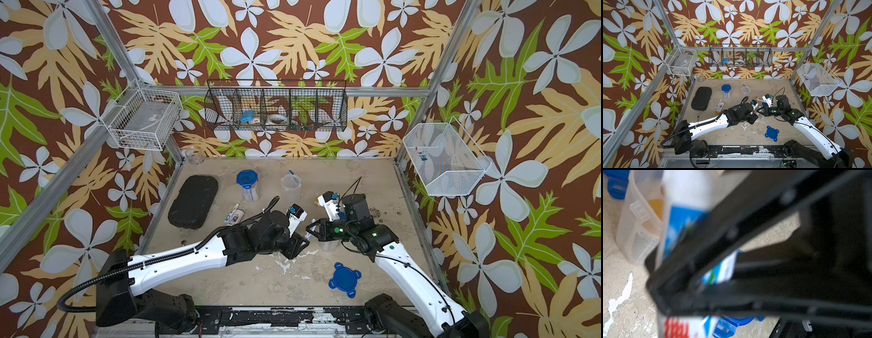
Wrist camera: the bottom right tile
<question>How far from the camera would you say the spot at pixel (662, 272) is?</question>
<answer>I'd say 2.5 in.</answer>
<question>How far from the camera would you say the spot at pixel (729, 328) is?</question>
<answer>I'd say 12.2 in.</answer>
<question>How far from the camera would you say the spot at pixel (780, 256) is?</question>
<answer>I'd say 3.7 in.</answer>
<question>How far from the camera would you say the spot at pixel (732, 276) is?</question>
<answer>I'd say 3.2 in.</answer>
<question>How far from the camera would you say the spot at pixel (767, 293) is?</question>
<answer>I'd say 2.9 in.</answer>
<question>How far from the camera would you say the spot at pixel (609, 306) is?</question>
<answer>I'd say 9.1 in.</answer>
